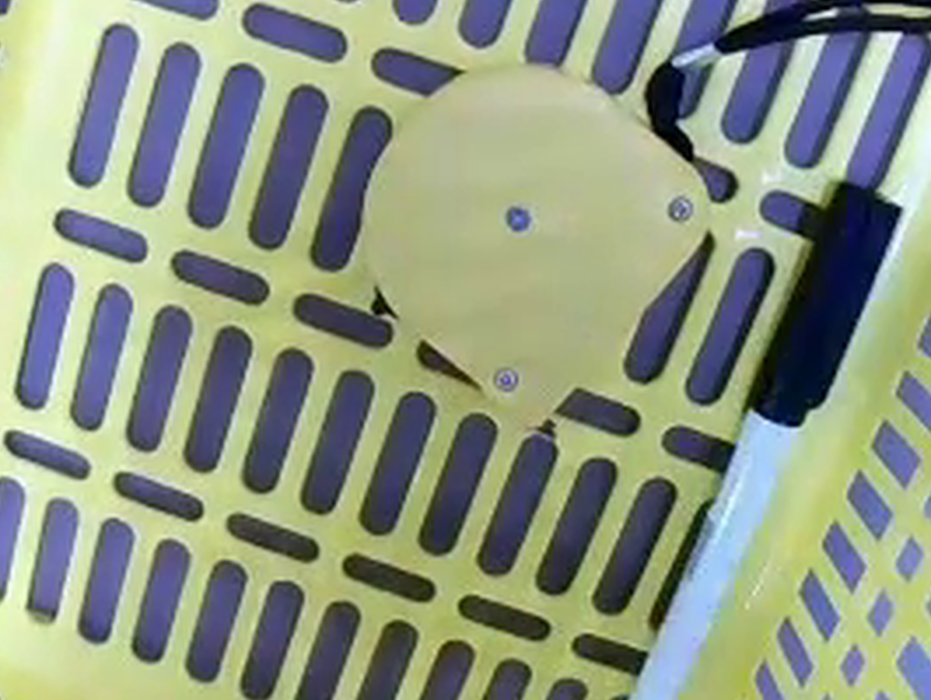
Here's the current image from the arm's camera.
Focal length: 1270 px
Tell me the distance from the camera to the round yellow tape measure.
~23.3 centimetres
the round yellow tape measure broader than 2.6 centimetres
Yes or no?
yes
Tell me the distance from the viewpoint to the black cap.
~24.4 centimetres
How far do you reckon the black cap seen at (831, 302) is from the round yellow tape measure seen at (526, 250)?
~6.3 centimetres
